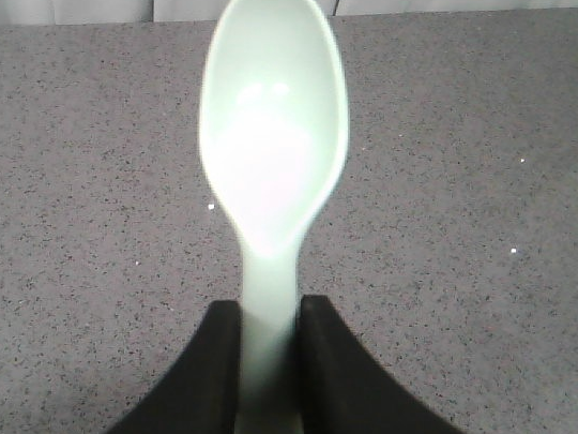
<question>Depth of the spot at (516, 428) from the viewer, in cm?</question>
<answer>The spot at (516, 428) sits about 43.3 centimetres away.</answer>
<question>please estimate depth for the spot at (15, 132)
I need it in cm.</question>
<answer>About 49.2 centimetres from the camera.</answer>
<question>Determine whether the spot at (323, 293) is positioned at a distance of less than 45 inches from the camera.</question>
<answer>yep</answer>
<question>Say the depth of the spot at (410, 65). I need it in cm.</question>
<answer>Around 65.3 centimetres.</answer>
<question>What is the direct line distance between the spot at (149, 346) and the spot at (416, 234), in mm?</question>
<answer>267 millimetres or so.</answer>
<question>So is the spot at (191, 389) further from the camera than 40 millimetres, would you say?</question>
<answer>yep</answer>
